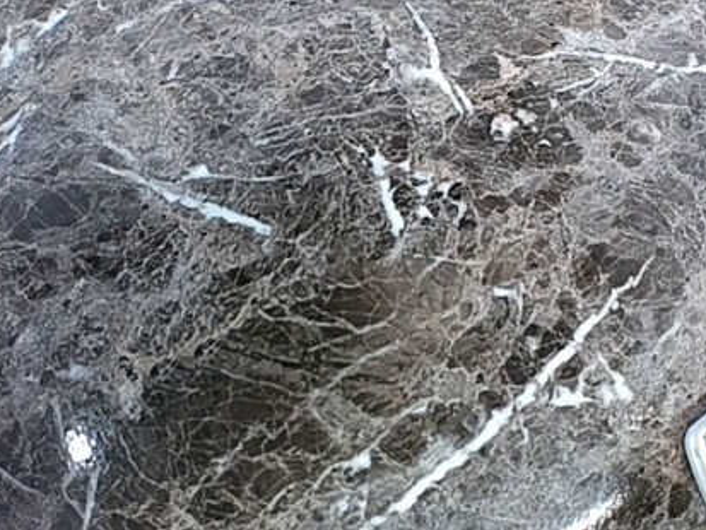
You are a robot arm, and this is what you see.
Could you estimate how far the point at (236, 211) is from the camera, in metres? 0.245 metres
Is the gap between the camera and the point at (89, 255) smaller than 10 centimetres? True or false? false
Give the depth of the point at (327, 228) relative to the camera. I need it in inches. 9.8 inches
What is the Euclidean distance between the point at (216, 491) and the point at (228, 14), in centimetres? 22.2 centimetres
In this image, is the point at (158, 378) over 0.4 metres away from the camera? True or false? false
